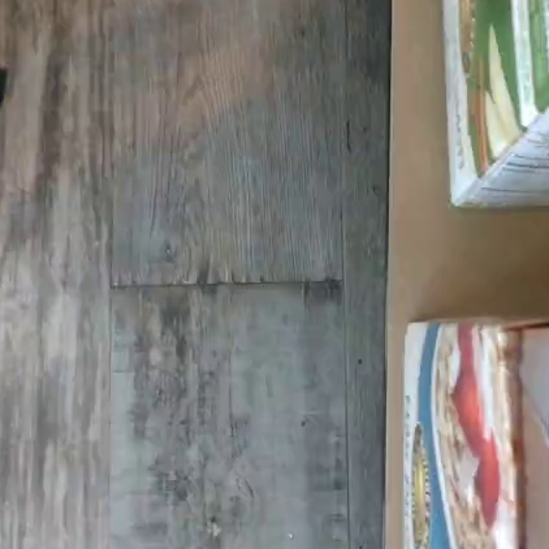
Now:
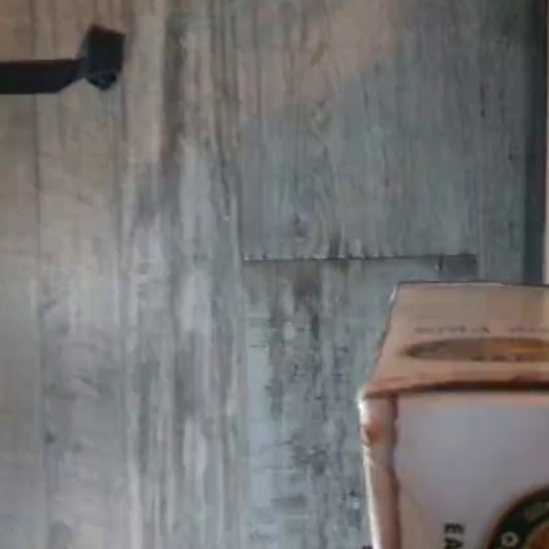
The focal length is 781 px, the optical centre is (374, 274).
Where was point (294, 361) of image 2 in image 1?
[159, 385]
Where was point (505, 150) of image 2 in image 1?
[369, 183]
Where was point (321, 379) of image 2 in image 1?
[186, 403]
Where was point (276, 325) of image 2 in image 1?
[142, 350]
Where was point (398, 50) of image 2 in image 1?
[269, 88]
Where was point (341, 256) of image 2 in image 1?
[210, 282]
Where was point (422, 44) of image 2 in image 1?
[291, 84]
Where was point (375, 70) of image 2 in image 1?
[246, 106]
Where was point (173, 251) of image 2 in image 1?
[43, 276]
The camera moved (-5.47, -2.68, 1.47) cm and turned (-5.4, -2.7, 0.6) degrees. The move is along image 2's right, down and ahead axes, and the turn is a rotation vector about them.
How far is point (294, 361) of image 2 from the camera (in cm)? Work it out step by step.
Same point in image 1: (159, 385)
Lens distortion: small
Corrected for the turn = (159, 385) rotated by (5.4, 2.7, -0.6) degrees = (201, 312)
Shift in x = 201 - 294 = -93 px
Pixels from centre = 201 - 374 = -173 px
Depth = (focal length · move right - pixels from centre · move ahead) / shift = (781 · (-5.47) - (-173) · 1.47) / (-93) = (-4272.07 - (-254.31)) / (-93) = -4017.76 / (-93) = 43.2 cm
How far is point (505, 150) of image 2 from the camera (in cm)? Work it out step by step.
Same point in image 1: (369, 183)
Lens distortion: small
Corrected for the turn = (369, 183) rotated by (5.4, 2.7, -0.6) degrees = (405, 107)
Shift in x = 405 - 505 = -100 px
Pixels from centre = 405 - 374 = 31 px
Depth = (focal length · move right - pixels from centre · move ahead) / shift = (781 · (-5.47) - 31 · 1.47) / (-100) = (-4272.07 - 45.57) / (-100) = -4317.64 / (-100) = 43.2 cm
